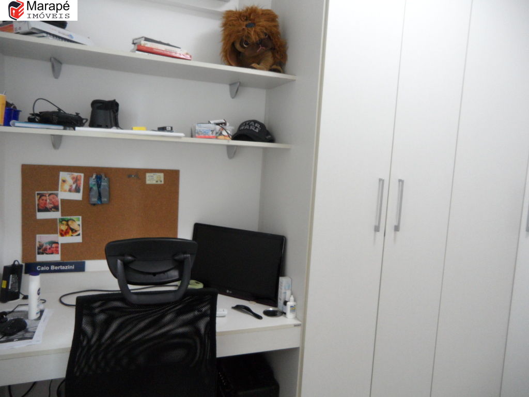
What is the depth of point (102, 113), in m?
1.462
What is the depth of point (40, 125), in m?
1.416
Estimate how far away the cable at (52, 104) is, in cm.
144.9
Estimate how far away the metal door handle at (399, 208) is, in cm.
154.2
